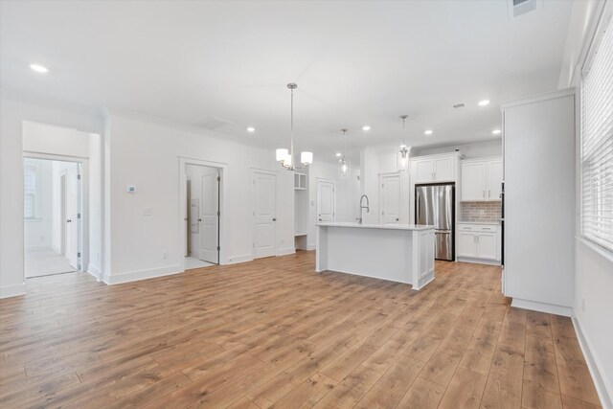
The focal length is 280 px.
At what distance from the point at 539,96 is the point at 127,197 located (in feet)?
19.4

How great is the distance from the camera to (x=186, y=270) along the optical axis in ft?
18.2

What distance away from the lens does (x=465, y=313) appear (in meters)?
3.21

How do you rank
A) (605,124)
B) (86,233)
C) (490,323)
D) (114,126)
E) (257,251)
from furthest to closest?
(257,251) > (86,233) > (114,126) > (490,323) > (605,124)

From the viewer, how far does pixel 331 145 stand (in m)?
7.04

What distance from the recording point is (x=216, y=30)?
251 centimetres

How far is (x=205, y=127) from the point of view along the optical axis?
5531mm

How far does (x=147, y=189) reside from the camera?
4.92 metres

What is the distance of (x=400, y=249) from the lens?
4.52m

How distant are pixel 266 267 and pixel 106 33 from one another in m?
4.42

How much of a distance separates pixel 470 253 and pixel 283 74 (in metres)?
5.50

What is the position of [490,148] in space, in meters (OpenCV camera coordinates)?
(4.33, -1.31, 6.61)

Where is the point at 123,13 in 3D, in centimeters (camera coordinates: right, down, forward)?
(-150, -156, 230)

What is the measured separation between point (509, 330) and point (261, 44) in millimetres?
3697

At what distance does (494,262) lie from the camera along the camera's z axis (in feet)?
19.6

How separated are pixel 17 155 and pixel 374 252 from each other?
5.53m

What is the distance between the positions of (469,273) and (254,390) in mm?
4735

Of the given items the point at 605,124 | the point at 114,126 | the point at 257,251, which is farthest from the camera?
the point at 257,251

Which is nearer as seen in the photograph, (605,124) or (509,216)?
(605,124)

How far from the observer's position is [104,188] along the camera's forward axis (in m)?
4.70

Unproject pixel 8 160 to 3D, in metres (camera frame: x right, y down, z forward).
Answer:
(-4.15, -0.61, 3.91)

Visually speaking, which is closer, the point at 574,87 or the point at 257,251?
the point at 574,87

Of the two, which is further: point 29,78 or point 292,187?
point 292,187
